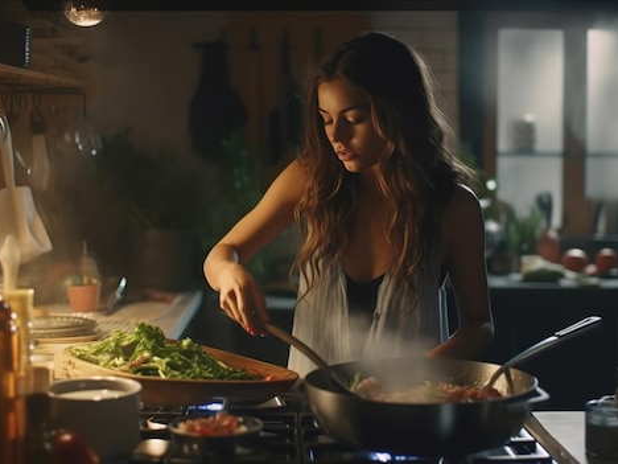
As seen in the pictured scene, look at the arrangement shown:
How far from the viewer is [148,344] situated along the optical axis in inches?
74.2

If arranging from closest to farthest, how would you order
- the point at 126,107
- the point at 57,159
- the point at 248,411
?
1. the point at 248,411
2. the point at 57,159
3. the point at 126,107

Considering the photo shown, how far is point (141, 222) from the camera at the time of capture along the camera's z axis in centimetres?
392

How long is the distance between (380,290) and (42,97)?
74.0 inches

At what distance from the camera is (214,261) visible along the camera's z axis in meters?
2.00

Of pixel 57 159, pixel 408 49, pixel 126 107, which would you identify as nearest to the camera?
pixel 408 49

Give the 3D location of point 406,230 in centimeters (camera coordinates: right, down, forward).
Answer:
(20, 0, 211)

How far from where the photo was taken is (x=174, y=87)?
4.30 meters

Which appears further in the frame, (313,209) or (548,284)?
(548,284)

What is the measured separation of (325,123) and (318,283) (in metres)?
0.35

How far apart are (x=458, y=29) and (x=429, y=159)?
2.39 metres

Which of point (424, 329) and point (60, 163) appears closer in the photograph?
point (424, 329)

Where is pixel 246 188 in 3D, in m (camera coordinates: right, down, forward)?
(-0.25, -0.17, 4.03)

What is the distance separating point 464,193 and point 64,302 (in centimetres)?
166

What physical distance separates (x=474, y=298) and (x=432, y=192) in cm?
24

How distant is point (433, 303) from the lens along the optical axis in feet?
7.15

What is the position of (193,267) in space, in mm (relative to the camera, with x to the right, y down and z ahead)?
(-464, 143, 4095)

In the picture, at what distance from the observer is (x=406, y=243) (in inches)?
83.1

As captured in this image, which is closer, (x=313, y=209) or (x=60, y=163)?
(x=313, y=209)

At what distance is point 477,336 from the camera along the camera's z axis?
1.95m

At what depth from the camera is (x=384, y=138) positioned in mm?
2022

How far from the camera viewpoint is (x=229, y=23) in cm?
431

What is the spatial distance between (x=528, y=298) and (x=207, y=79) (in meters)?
1.60
